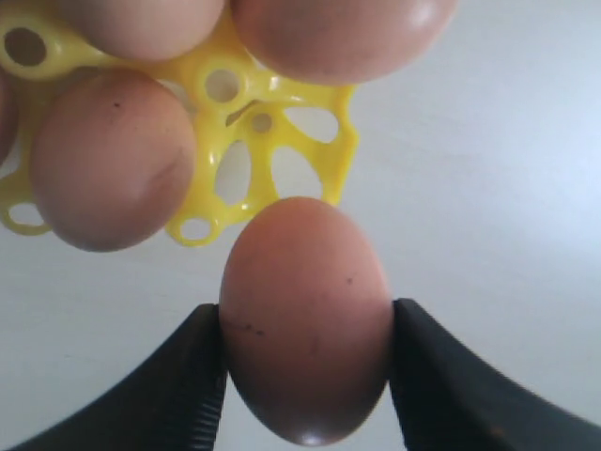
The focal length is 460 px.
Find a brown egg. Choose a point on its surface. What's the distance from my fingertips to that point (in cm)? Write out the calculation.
Where the fingertips would meet: at (305, 337), depth ~ 12.0 cm
Brown egg: at (305, 305), depth ~ 9.8 cm
Forward = object depth - fingertip depth = 9.8 - 12.0 = -2.2 cm
Right of the fingertips ~ 0.0 cm
Down from the fingertips ~ -1.3 cm
Straight-line distance = sqrt(forward**2 + right**2 + down**2) = sqrt((-2.2)**2 + 0.0**2 + (-1.3)**2) = 2.6 cm
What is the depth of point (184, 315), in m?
0.220
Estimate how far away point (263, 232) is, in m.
0.110
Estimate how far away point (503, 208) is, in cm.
23.2
